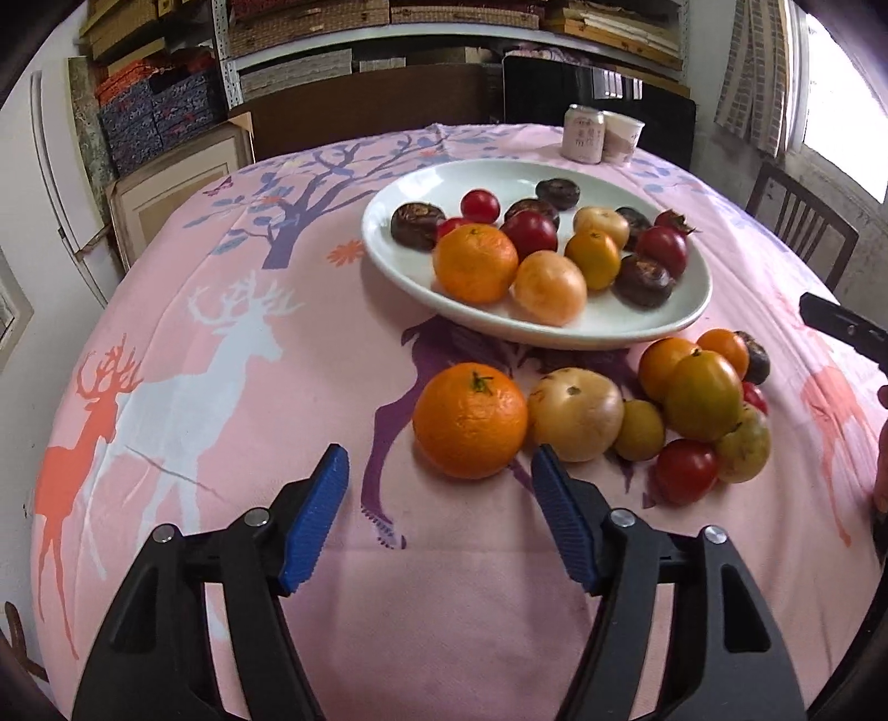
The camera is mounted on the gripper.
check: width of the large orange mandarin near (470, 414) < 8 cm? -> yes
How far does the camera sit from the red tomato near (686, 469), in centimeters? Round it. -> 11 cm
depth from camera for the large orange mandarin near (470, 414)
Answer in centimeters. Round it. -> 12 cm
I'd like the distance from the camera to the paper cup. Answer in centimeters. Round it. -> 37 cm
